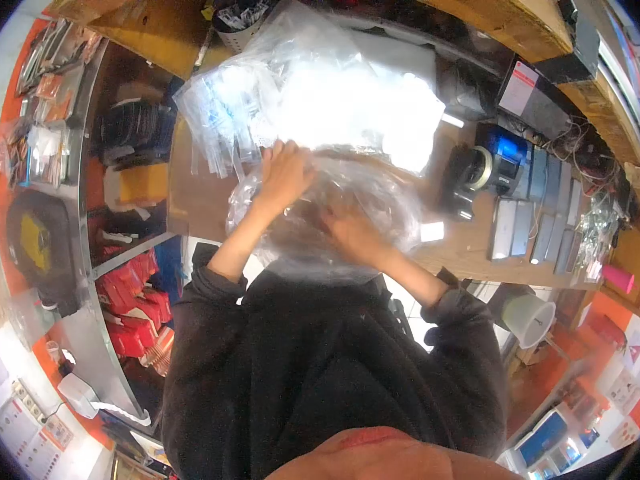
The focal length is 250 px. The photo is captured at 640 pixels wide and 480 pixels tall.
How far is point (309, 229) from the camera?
0.475m

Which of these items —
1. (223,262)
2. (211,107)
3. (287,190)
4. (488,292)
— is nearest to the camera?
(223,262)

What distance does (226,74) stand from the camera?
378mm

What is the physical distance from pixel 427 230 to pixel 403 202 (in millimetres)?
157

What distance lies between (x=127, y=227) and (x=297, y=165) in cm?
129.9

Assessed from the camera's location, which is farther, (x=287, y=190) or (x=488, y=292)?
(x=488, y=292)

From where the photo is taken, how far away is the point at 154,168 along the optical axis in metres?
0.999

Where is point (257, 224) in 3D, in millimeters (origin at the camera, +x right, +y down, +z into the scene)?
(-94, -23, 363)

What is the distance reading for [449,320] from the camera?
34.0 cm

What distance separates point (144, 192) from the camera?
1.035 meters

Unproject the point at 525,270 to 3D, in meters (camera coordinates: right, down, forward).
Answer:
(0.659, 0.103, 0.581)

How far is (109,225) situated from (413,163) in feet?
5.161

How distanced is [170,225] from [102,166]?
3.865 ft

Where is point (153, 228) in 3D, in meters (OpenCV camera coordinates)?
(-0.940, -0.057, 1.161)

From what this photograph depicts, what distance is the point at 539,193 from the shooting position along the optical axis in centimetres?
50.8

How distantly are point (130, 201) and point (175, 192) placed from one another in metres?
0.899

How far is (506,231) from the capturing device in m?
0.530

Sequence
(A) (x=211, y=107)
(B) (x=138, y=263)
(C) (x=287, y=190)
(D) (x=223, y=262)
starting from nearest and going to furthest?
(D) (x=223, y=262) → (C) (x=287, y=190) → (A) (x=211, y=107) → (B) (x=138, y=263)

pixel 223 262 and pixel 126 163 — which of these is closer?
pixel 223 262

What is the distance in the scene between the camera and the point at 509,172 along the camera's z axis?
423 millimetres

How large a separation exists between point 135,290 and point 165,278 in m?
0.253

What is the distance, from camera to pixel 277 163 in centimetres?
38.7

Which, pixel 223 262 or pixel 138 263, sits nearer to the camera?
pixel 223 262
